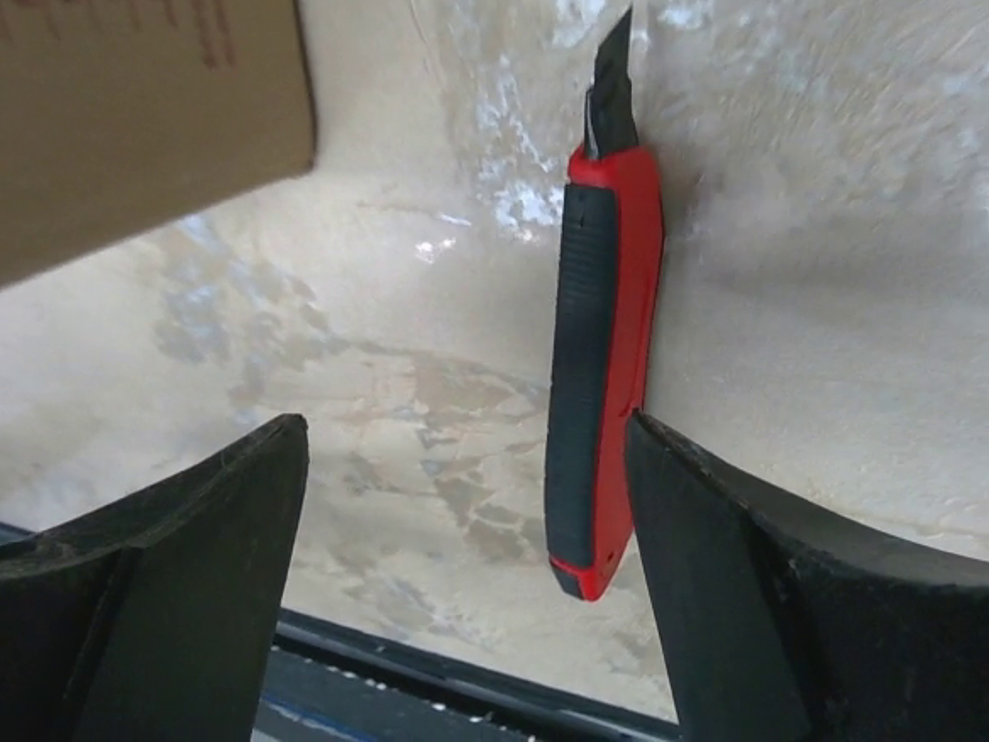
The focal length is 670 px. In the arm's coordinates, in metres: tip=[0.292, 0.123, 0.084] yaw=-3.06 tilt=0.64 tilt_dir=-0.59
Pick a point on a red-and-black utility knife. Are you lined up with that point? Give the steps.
Red-and-black utility knife: at (612, 221)
Spot straight below the gripper: (539, 349)
Error right in the image ≈ 0.015 m
Error up in the image ≈ 0.038 m
Image right, in the arm's axes = (cos(yaw), sin(yaw)) = (cos(-3.06), sin(-3.06)) = (-0.997, -0.082)
Image up, in the arm's axes = (-sin(yaw), cos(yaw)) = (0.082, -0.997)
Move = error right * image right + error up * image up = 0.015 * (-0.997, -0.082) + 0.038 * (0.082, -0.997) = (-0.012, -0.039) m
Target = tip + move = (0.292, 0.123) + (-0.012, -0.039) = (0.280, 0.084) m
Length of the move = sqrt((-0.012)^2 + (-0.039)^2) = 0.041 m
Lined up (within 0.02 m)? 0.041 >= 0.02, so no
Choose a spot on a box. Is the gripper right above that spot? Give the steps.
Box: at (110, 80)
Spot straight below the gripper: (539, 349)
Error right in the image ≈ -0.095 m
Error up in the image ≈ 0.068 m
Image right, in the arm's axes = (cos(yaw), sin(yaw)) = (cos(-3.06), sin(-3.06)) = (-0.997, -0.082)
Image up, in the arm's axes = (-sin(yaw), cos(yaw)) = (0.082, -0.997)
Move = error right * image right + error up * image up = -0.095 * (-0.997, -0.082) + 0.068 * (0.082, -0.997) = (0.100, -0.060) m
Target = tip + move = (0.292, 0.123) + (0.100, -0.060) = (0.392, 0.063) m
Length of the move = sqrt(0.100^2 + (-0.060)^2) = 0.117 m
Lined up (within 0.02 m)? 0.117 >= 0.02, so no
